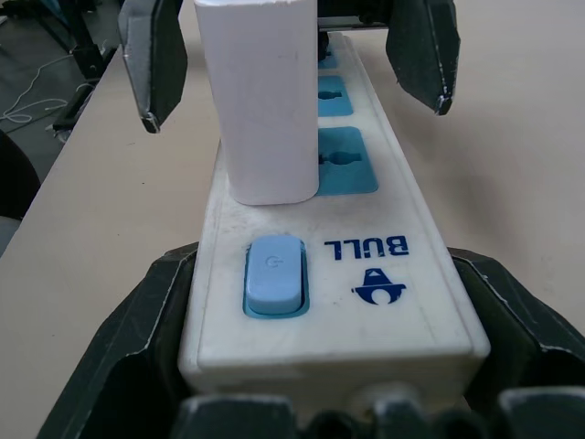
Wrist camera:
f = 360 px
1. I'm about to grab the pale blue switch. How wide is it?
About 11 mm
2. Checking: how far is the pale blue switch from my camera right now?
About 71 mm
